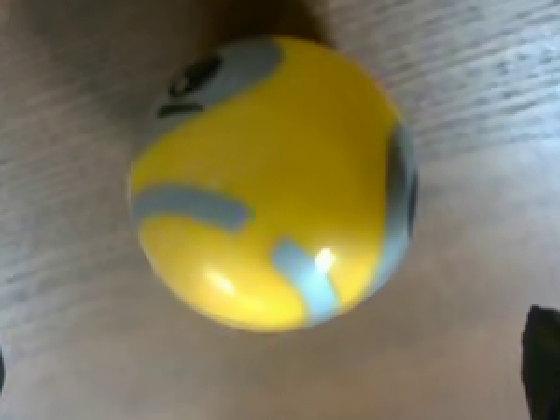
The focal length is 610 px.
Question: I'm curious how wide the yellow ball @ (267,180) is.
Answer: 50 mm.

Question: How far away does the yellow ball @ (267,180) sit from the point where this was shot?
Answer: 99 mm.

